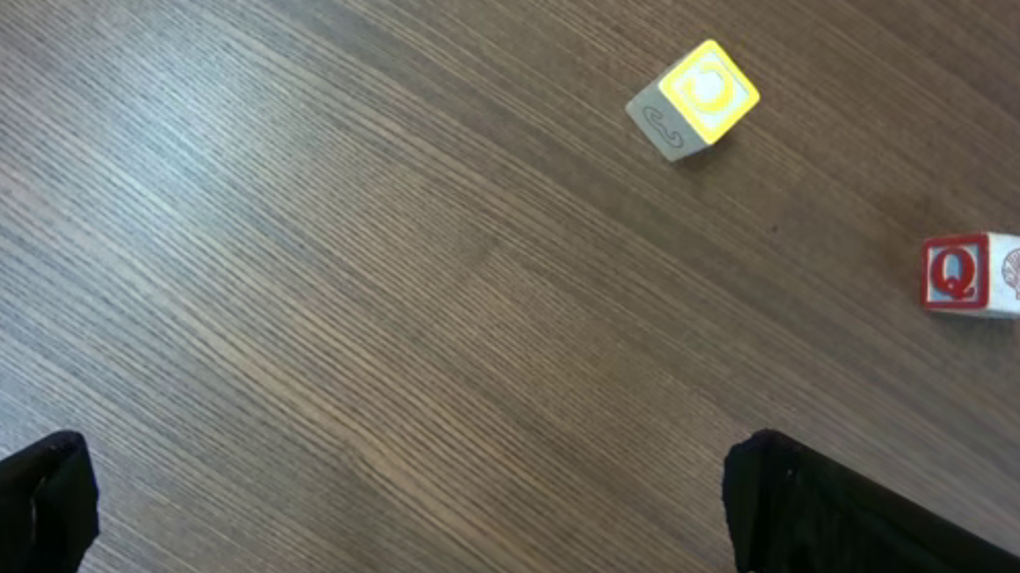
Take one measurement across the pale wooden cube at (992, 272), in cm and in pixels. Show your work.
True size ~ 3.1 cm
Edges: (992, 233), (992, 315)
Apparent size = 315 - 233 = 82 px
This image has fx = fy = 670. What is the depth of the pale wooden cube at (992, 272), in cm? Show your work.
Distance = focal length * true size / apparent size = 670 * 3.1 / 82 = 25.3 cm
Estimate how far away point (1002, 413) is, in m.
0.274
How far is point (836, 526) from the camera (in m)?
0.075
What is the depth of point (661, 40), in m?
0.279
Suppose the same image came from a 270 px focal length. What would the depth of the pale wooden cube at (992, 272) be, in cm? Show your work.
Distance = focal length * true size / apparent size = 270 * 3.1 / 82 = 10.2 cm
